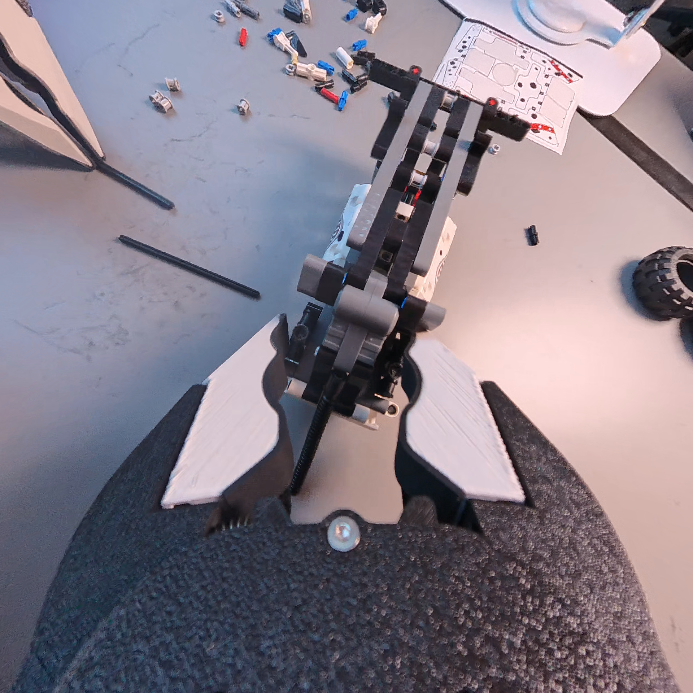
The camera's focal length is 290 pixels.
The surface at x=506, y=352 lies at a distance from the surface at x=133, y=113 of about 0.324 metres.
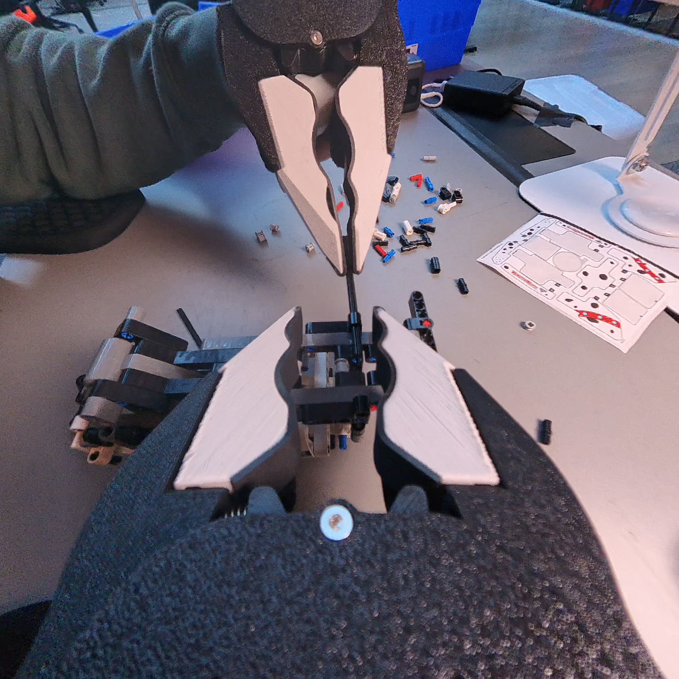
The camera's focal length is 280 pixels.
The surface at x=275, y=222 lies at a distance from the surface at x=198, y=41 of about 0.150 metres.
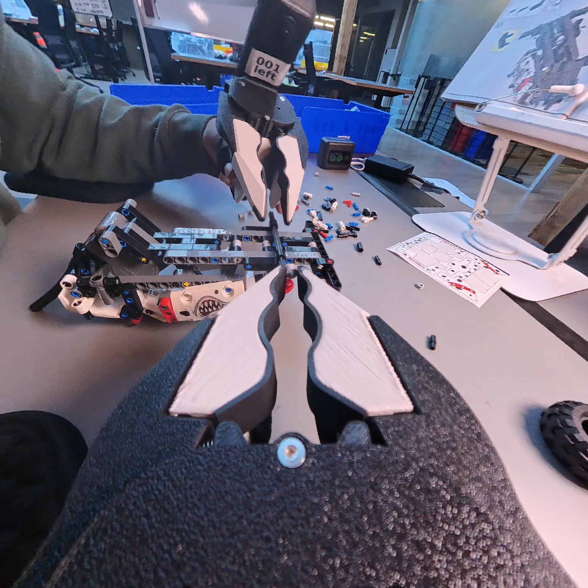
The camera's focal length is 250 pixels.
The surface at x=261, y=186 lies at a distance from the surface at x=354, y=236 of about 0.191 metres.
